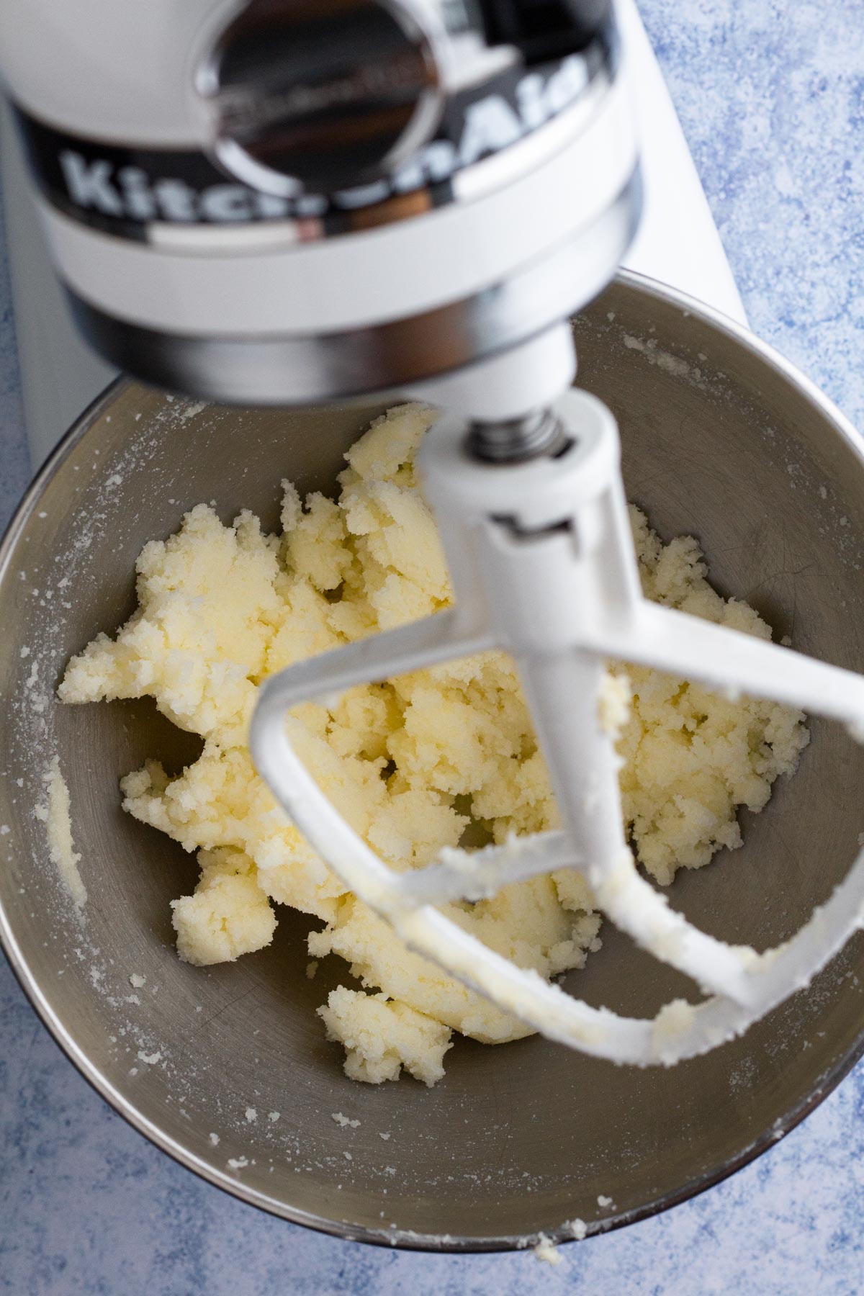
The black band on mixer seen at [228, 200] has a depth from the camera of 39.1 cm.
